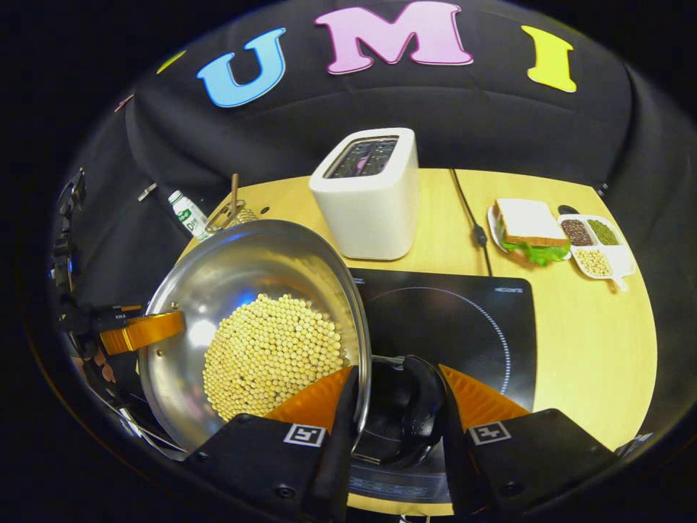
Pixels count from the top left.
Point (542, 293) sits 250 millimeters from the camera.
The distance between the camera and the white toaster at (367, 193) comes out to 272 millimeters.
The sandwich plate at (528, 233) lies at roughly 272 millimeters from the camera.
The vector from the white toaster at (367, 193) to the pot at (248, 262) has a length of 163 millimeters.
The range from the camera to the divided dish at (592, 243) is 241 millimeters.
The pot at (248, 262) has a depth from the camera of 237 millimeters.
Seen from the camera, the black induction cooktop at (465, 320) lies at a depth of 228 millimeters.
As the crow flies, the divided dish at (592, 243) to the sandwich plate at (528, 233) is 161 millimeters.
